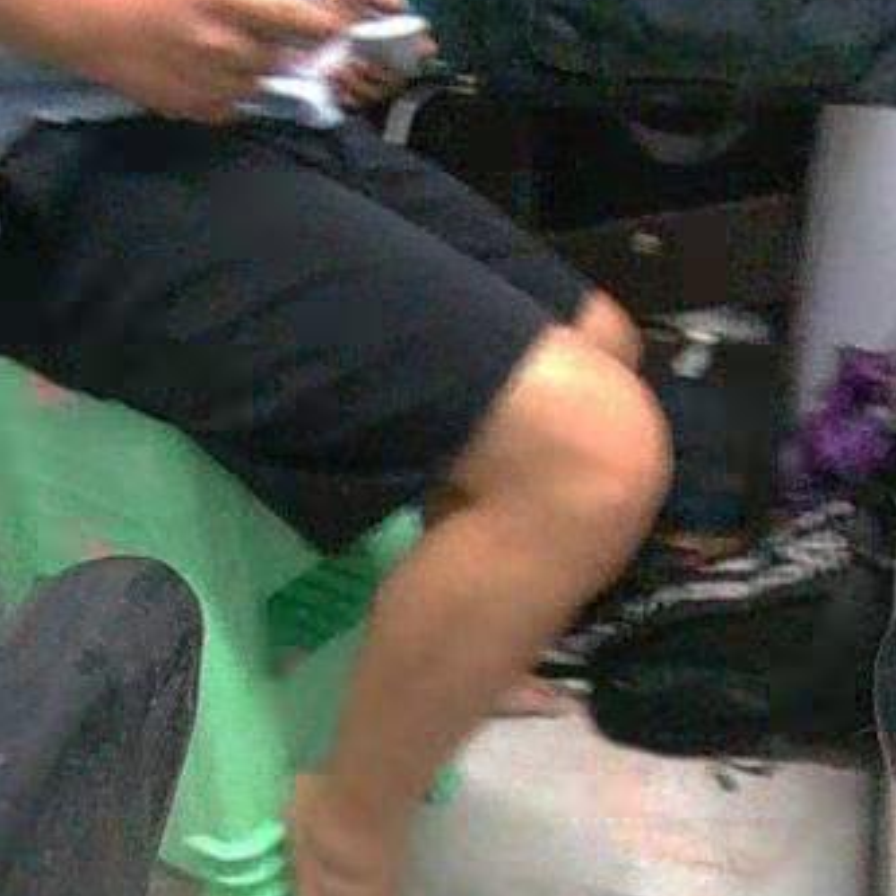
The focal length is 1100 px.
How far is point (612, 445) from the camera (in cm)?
61.4
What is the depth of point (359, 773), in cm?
75.5
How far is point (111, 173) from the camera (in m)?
0.62
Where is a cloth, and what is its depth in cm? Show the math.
Position in the image: (281, 289)
Endpoints: (20, 143), (479, 418)
Span in the image = √((479 − 20)² + (418 − 143)²) = 535 px
True span ≈ 31.2 cm
Depth = focal length × true span ÷ span in the image = 1100 × 31.2 ÷ 535 = 64.1 cm
